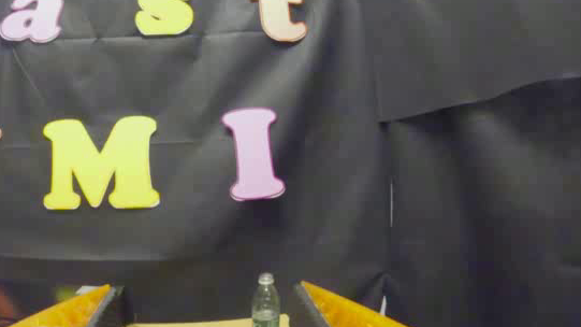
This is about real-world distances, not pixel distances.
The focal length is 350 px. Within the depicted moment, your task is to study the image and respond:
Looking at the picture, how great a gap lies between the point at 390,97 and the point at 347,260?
0.612 m

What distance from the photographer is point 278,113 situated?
1058mm

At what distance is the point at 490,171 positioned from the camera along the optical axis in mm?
764

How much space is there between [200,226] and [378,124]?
699 mm

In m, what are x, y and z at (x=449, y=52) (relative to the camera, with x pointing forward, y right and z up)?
(0.843, 0.465, 0.336)

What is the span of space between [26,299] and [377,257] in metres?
1.027

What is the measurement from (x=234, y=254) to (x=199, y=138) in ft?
1.343

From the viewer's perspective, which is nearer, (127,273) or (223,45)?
(127,273)

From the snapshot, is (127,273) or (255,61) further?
(255,61)

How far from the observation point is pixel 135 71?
0.944 m

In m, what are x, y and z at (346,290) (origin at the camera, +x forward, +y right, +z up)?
(1.076, 0.208, -0.477)

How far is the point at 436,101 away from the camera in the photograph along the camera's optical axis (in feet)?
2.990

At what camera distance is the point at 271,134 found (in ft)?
3.423

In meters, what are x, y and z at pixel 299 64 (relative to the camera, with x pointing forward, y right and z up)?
(1.094, 0.040, 0.368)

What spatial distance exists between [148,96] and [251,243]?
23.57 inches

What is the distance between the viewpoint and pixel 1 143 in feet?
2.498

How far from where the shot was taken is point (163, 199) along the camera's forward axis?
36.96 inches

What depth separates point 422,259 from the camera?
38.15 inches

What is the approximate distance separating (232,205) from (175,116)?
0.348 m

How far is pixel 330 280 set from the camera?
1.063 meters
